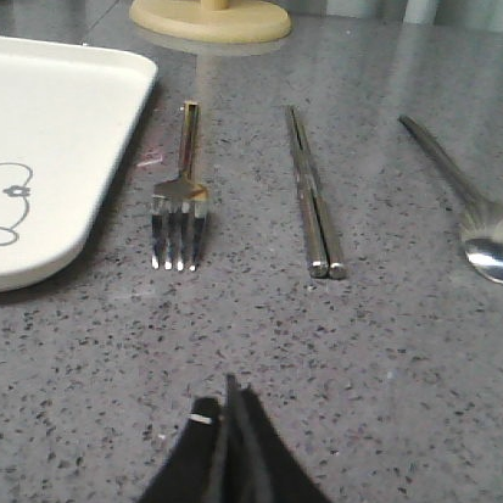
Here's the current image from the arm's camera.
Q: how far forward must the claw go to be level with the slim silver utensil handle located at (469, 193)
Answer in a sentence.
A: In the gripper's forward direction, the gap from the tips to the slim silver utensil handle located at (469, 193) measures 20.1cm.
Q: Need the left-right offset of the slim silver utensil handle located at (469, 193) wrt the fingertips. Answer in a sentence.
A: The arm's lateral step to align the jaws with the slim silver utensil handle located at (469, 193) is 12.1cm to the right.
